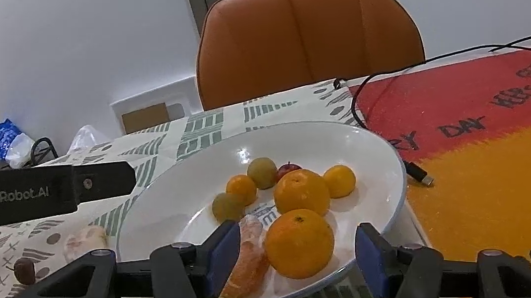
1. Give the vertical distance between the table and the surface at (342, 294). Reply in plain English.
Its height is 0 millimeters.
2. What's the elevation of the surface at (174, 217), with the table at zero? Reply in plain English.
It's 16 millimeters up.
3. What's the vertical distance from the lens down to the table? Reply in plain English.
It's 174 millimeters up.
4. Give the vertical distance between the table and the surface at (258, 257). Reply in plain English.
It's 22 millimeters up.
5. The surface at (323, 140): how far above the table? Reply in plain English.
Its height is 33 millimeters.
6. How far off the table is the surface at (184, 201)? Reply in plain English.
Its height is 18 millimeters.
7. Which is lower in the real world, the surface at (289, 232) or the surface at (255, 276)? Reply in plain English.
The surface at (255, 276) is lower.
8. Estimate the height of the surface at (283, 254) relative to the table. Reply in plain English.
It's 30 millimeters up.
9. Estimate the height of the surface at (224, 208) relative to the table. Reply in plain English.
It's 24 millimeters up.
